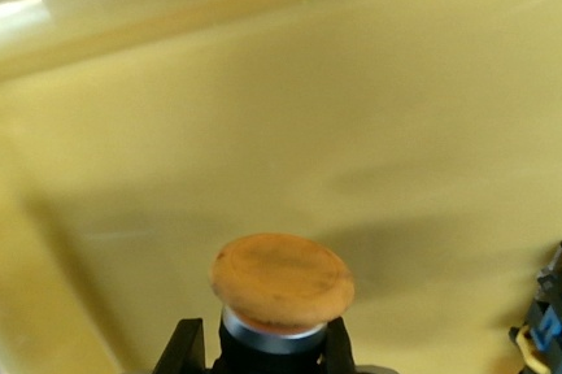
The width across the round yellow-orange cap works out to 3.8 centimeters.
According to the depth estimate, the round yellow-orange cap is 13.1 centimeters from the camera.
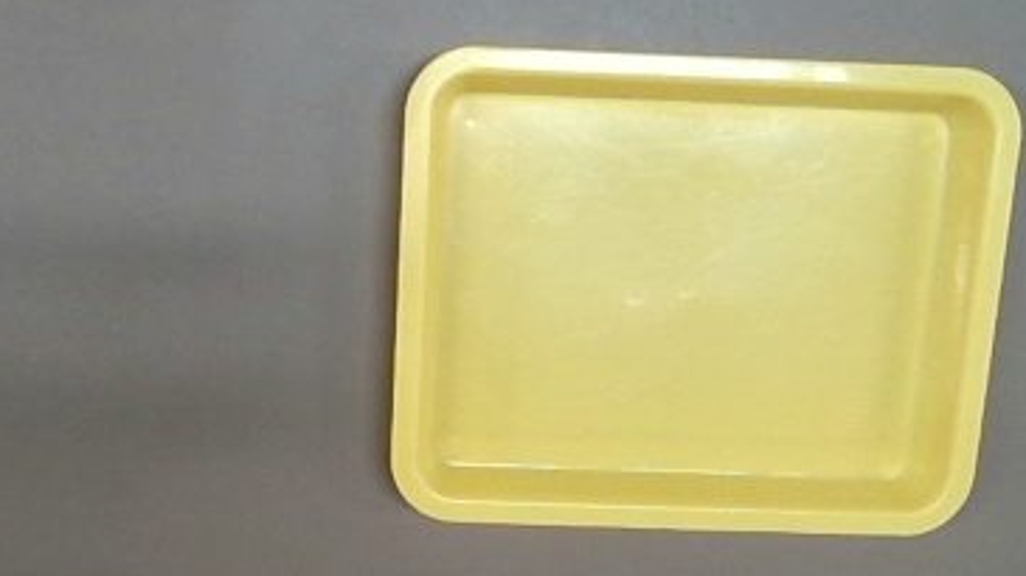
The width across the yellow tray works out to 33.6 centimeters.
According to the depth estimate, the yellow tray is 62.5 centimeters from the camera.
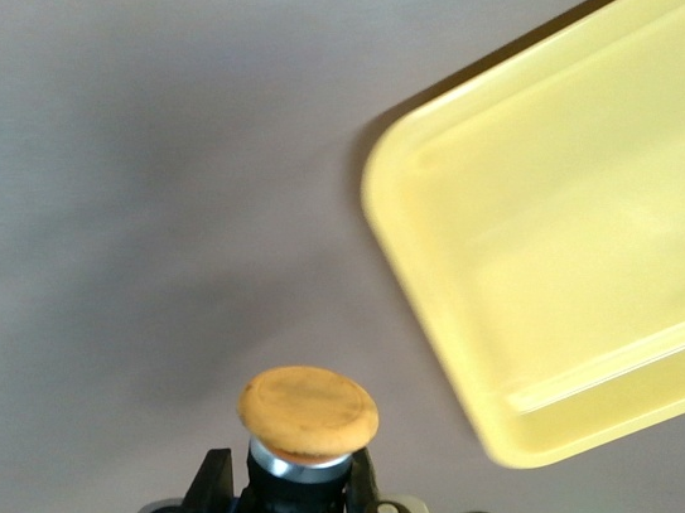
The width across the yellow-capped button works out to 3.8 centimeters.
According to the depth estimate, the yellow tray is 33.9 centimeters from the camera.
